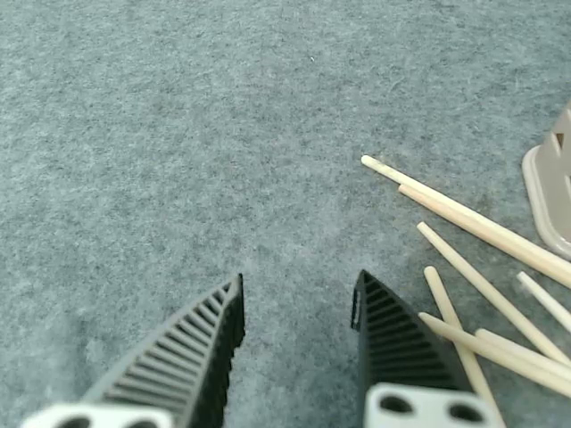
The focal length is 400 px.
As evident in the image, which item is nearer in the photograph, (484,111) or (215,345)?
(215,345)

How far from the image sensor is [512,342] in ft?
0.51

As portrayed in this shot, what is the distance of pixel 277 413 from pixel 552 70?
0.23 meters

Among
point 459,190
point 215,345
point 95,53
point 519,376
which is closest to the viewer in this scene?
point 215,345

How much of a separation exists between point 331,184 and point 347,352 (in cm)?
8.3

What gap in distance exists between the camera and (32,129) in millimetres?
242

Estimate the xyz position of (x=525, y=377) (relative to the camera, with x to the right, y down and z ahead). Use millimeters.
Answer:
(93, 59, 155)

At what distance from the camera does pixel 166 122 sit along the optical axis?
235mm

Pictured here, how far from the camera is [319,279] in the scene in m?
0.18

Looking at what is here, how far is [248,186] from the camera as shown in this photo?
0.21 metres

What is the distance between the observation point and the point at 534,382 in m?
0.15

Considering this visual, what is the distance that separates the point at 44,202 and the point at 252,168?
111 millimetres

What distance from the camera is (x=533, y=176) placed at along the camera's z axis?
19.2 centimetres

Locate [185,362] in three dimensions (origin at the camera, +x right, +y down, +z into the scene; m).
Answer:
(-0.022, 0.031, 0.090)

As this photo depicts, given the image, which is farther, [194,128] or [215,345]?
[194,128]

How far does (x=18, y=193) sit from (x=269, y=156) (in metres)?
0.14

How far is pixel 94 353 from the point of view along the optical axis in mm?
172
